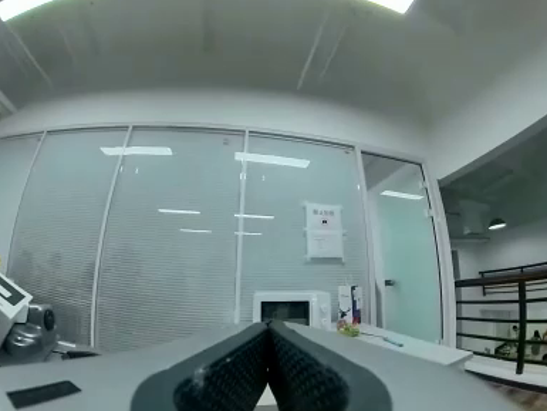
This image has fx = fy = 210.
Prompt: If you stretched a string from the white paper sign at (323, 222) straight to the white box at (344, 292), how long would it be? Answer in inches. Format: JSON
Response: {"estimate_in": 22.7}

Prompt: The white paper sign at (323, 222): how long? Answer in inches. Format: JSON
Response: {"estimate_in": 17.1}

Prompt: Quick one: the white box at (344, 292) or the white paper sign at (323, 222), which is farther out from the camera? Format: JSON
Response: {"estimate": "white paper sign"}

